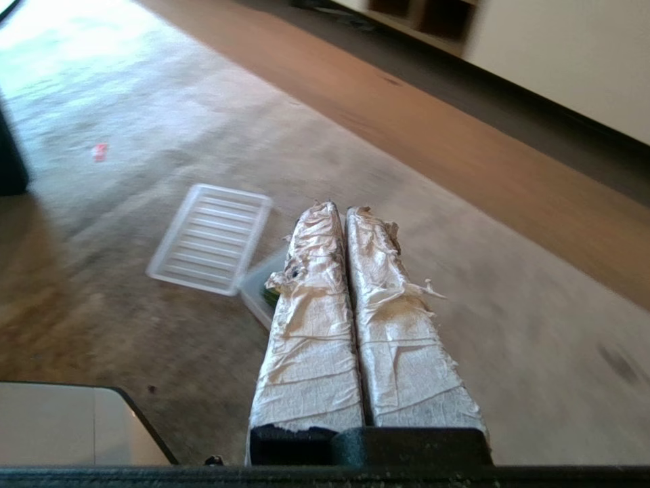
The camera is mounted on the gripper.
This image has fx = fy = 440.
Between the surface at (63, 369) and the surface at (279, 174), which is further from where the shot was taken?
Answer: The surface at (279, 174).
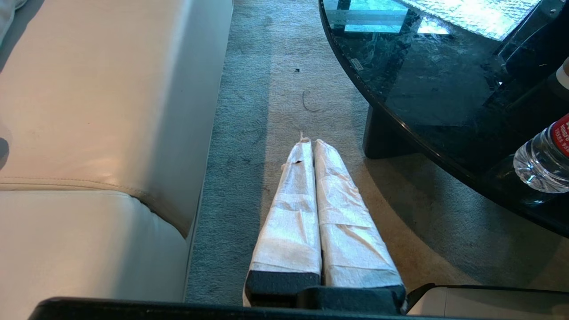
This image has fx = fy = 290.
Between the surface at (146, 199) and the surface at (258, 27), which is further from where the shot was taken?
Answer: The surface at (258, 27).
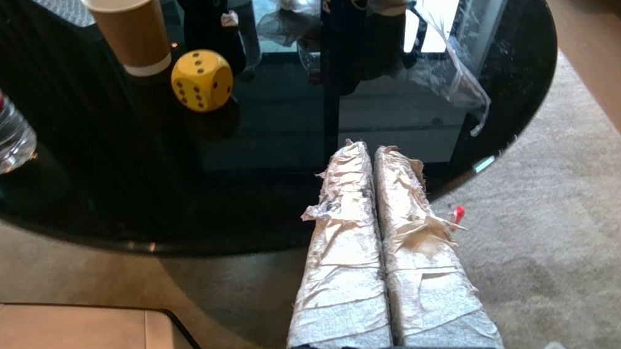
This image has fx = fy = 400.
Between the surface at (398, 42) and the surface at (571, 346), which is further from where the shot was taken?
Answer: The surface at (571, 346).
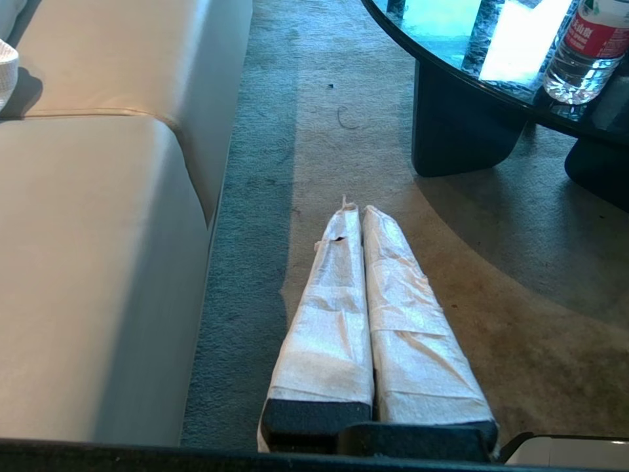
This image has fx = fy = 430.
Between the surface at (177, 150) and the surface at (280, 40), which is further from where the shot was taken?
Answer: The surface at (280, 40).
